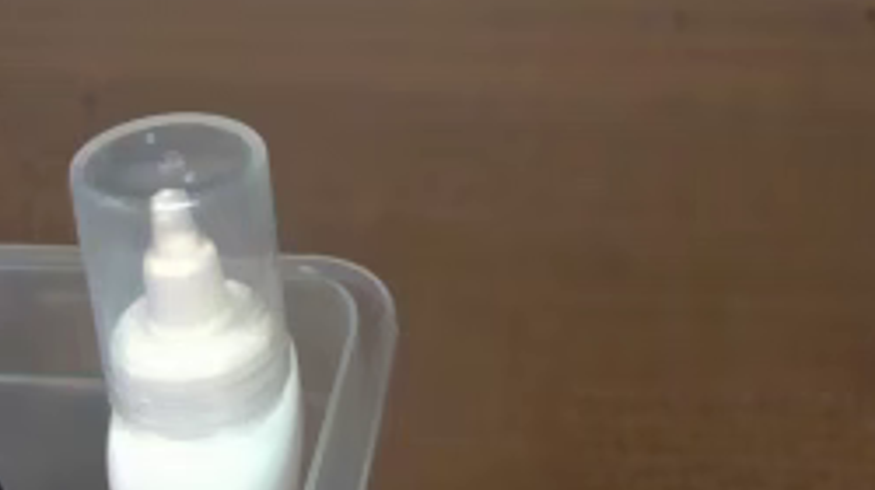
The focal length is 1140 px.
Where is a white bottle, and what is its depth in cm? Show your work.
Pixel: (208, 439)
Edges: (110, 472), (299, 472)
Size in pixels = 299 - 110 = 189 px
True size ≈ 3.0 cm
Depth = focal length × true size / size in pixels = 1140 × 3.0 / 189 = 18.1 cm
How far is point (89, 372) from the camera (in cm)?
24.6
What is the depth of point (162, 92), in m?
0.501
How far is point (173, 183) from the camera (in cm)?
17.8
